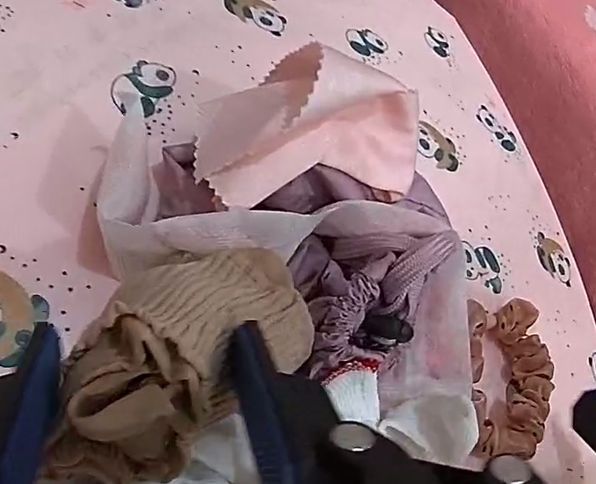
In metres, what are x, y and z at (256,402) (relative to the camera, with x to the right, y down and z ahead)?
(-0.007, 0.029, 0.096)

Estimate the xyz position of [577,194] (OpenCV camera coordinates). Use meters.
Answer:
(0.249, -0.035, 0.428)

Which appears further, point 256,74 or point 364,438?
point 256,74

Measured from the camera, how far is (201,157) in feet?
0.530

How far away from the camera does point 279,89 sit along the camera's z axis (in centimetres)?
15.9

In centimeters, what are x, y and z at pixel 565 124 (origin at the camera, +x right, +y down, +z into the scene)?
(23.3, -9.1, 41.3)

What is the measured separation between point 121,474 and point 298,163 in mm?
100

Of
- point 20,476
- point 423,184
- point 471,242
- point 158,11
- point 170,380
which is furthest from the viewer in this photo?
point 471,242

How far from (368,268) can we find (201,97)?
10.5 centimetres

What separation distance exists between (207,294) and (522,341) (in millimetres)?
178

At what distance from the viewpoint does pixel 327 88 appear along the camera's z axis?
154 mm

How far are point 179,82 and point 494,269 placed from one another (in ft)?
0.573

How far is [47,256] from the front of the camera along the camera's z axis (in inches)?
6.09

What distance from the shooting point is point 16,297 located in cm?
14.4

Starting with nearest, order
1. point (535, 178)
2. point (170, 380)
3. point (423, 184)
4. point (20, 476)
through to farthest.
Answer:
1. point (20, 476)
2. point (170, 380)
3. point (423, 184)
4. point (535, 178)

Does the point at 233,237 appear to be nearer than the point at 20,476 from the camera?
No

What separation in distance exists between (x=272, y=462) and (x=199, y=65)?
18.1cm

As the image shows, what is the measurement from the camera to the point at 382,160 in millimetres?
182

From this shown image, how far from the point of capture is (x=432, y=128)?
28.7cm

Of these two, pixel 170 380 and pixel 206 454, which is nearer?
pixel 170 380

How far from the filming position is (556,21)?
39.5 centimetres

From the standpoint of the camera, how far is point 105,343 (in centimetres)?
10.0

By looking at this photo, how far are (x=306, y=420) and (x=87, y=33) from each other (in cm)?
18.3
